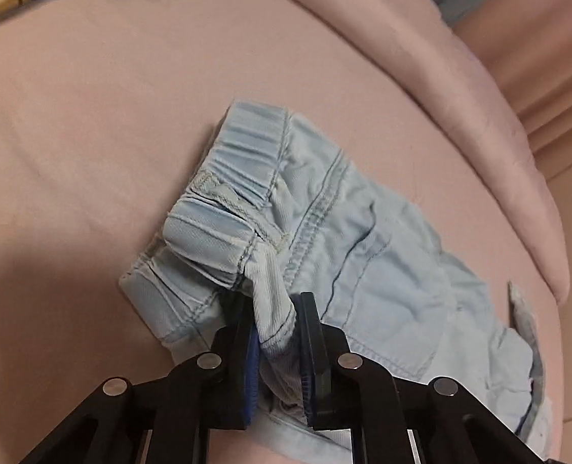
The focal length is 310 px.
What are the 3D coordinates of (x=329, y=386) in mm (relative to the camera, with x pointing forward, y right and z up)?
(74, 11, -40)

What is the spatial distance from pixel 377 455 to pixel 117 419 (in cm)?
5.7

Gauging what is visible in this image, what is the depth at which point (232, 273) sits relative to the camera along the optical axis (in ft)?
0.363

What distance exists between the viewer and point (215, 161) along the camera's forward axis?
0.141 m

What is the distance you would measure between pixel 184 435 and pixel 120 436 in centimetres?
1.8

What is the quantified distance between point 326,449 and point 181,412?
133 millimetres

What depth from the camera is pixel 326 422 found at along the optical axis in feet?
0.224

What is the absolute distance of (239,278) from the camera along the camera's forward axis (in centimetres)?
11.1

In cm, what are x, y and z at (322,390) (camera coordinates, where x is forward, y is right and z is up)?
(7.3, 1.0, -4.1)

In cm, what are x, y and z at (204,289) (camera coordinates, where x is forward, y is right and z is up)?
(12.3, -3.3, -2.3)

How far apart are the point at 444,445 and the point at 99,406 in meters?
0.082

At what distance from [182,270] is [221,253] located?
0.025m

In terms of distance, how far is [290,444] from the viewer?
0.474 ft

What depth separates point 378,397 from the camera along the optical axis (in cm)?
6.4

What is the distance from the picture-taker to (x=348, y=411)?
6.8cm

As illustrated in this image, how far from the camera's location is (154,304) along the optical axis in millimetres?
126

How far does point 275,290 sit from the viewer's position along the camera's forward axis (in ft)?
0.357
